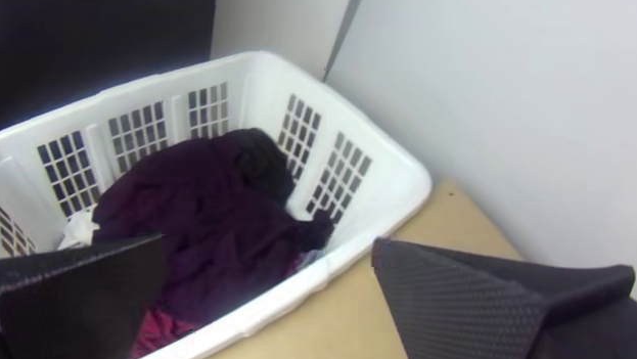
From this vantage point, how far off is the large dark cloth at (201,202)? (Unit: inches) No need to be exact. Digits only.

23

which one is more distant the surface at (288,144) or the white laundry basket at (333,267)

surface at (288,144)

I want to know how far the surface at (8,44) is from the white laundry basket at (333,267). (Unit: inches) No need to be exact. Digits only.

37

Depth comparison between the surface at (516,216) and the surface at (369,37): which is farther?

surface at (369,37)

distance camera the surface at (416,199)
(Unit: inches) No need to be exact. Digits only.

18

Who's farther from the camera here, the surface at (8,44) or the surface at (126,115)?

surface at (8,44)

Please report the distance between the lens and the surface at (155,26). (Unit: inches) No need to be exact. Digits only.

38

